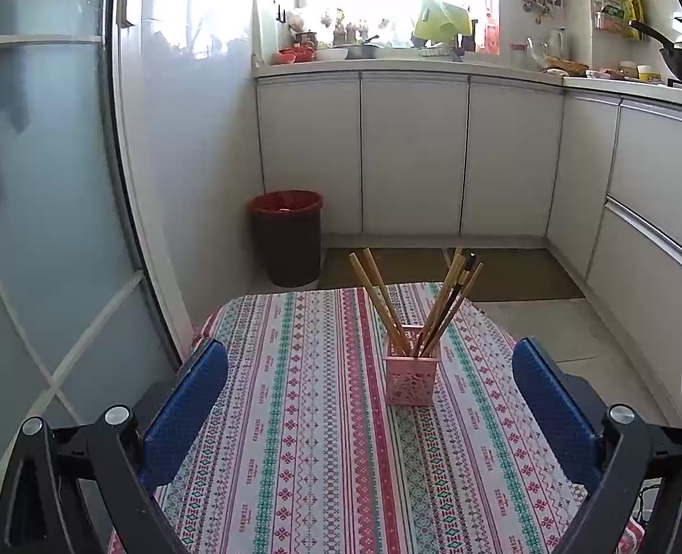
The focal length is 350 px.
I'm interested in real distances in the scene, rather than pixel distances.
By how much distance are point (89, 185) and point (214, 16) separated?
71.3 cm

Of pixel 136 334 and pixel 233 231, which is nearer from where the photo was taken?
pixel 136 334

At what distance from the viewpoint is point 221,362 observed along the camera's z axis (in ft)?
0.367

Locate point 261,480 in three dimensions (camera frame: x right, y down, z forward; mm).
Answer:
(-109, 267, 398)

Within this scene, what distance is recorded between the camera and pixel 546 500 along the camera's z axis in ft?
1.051

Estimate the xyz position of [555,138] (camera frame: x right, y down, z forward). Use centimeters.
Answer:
(84.4, -53.7, 112.5)

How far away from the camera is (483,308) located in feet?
3.619

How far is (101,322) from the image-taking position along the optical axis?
0.413 metres

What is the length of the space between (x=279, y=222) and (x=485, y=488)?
98.1 centimetres

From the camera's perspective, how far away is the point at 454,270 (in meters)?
0.460

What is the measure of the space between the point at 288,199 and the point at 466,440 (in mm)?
1105

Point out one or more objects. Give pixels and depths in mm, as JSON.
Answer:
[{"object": "worktop", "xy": [314, 471], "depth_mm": 412}, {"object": "bin", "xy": [289, 237], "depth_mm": 1176}, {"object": "holder", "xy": [411, 380], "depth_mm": 468}]

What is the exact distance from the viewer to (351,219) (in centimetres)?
142.8

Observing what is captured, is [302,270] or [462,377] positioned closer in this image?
[462,377]

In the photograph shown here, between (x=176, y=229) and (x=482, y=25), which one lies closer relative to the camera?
(x=176, y=229)

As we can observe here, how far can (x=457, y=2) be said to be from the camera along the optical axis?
4.066 ft

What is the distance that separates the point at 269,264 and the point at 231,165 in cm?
39.0

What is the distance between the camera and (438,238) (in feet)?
4.715
